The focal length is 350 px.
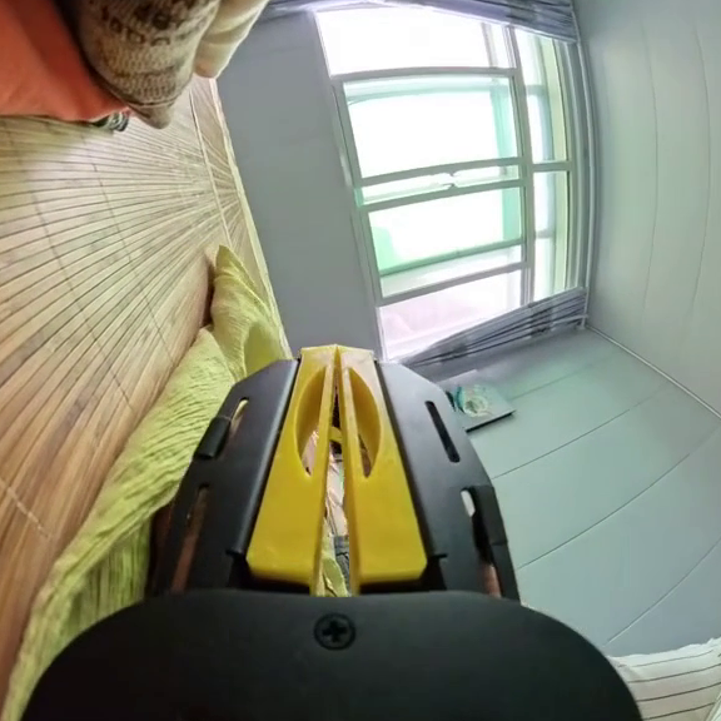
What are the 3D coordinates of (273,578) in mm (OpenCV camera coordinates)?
(-16, 42, 60)

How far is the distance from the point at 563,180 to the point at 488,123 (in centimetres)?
96.9

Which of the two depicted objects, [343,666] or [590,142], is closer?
[343,666]

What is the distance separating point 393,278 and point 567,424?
1727 mm

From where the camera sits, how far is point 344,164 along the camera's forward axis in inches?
85.25

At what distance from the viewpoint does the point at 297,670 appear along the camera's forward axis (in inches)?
1.59

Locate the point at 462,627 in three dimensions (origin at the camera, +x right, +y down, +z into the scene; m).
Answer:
(0.017, 0.043, 0.047)

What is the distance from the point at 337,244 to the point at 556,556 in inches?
93.89

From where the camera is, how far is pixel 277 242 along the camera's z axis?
7.338ft

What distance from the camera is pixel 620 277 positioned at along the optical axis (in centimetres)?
275.8

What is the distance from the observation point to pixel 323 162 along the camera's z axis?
2.105 meters

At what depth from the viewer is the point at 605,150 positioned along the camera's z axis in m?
2.391

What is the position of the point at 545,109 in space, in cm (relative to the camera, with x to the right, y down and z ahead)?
(167.9, -219.4, 245.0)

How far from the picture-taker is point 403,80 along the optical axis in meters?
2.047

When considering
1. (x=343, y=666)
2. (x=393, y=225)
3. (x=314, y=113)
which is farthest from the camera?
(x=393, y=225)

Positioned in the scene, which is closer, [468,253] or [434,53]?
[434,53]

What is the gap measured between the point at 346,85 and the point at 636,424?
3161 millimetres

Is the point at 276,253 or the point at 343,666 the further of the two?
the point at 276,253

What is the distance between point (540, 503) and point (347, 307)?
188.0cm

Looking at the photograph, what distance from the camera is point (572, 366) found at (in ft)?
9.403

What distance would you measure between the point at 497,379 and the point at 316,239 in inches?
73.48

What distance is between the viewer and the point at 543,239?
9.934 feet

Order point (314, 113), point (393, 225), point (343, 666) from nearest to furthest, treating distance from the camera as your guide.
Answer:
point (343, 666) → point (314, 113) → point (393, 225)
